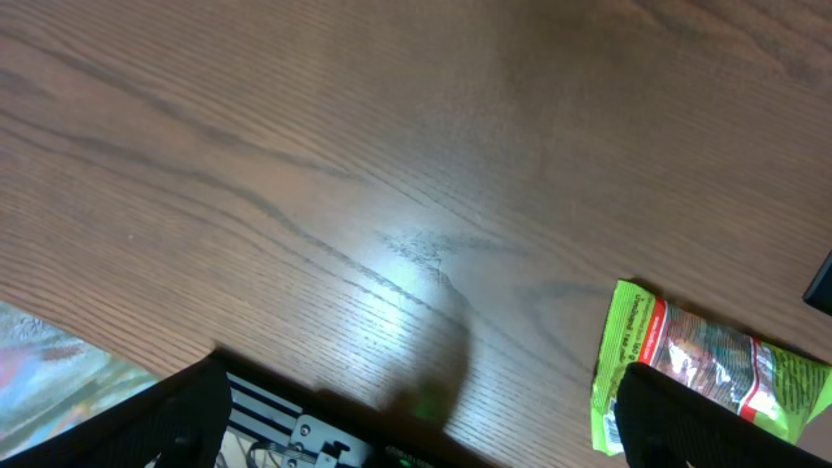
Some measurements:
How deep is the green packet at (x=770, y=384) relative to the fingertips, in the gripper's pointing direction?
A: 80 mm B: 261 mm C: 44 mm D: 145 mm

D: 145 mm

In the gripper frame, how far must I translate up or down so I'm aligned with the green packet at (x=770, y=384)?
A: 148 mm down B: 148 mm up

A: 148 mm down

